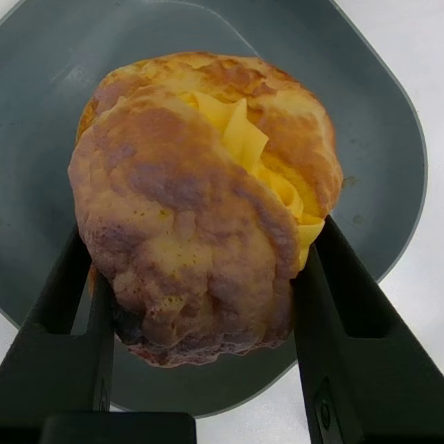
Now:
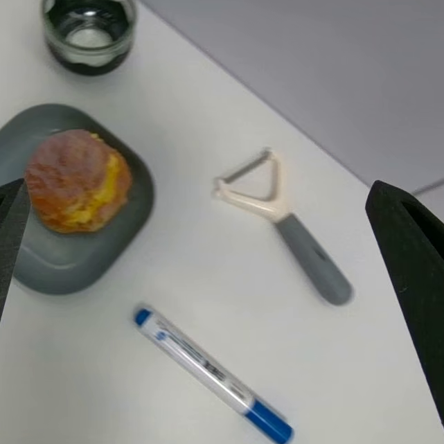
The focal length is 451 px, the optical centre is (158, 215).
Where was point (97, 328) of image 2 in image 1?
[250, 424]
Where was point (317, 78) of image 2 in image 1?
out of view
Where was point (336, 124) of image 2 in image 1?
out of view
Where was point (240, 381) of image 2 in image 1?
out of view
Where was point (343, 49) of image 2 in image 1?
out of view
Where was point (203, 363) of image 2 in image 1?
out of view
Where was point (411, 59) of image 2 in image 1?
out of view
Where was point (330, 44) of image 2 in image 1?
out of view
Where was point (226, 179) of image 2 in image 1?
out of view
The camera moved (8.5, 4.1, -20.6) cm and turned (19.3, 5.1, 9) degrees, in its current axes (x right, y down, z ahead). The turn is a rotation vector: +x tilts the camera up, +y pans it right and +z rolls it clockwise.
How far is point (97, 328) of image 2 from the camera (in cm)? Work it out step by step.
Same point in image 1: (250, 424)
Lens distortion: small
With the camera's turn undone = (250, 424) rotated by (-19.3, -5.1, -9) degrees = (279, 625)
Parallax in y = 625 − 328 = 297 px
Pixels from centre = 625 − 215 = 410 px
Depth = (focal length × move down − pixels from centre × move ahead) / parallax = (451 × 4.1 − 410 × (-20.6)) / 297 = (1849.1 − (-8446)) / 297 = 10295.1 / 297 = 34.7 cm
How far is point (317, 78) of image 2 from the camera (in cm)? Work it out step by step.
Same point in image 1: out of view, so can't triangulate
Depth ≈ 35.5 cm
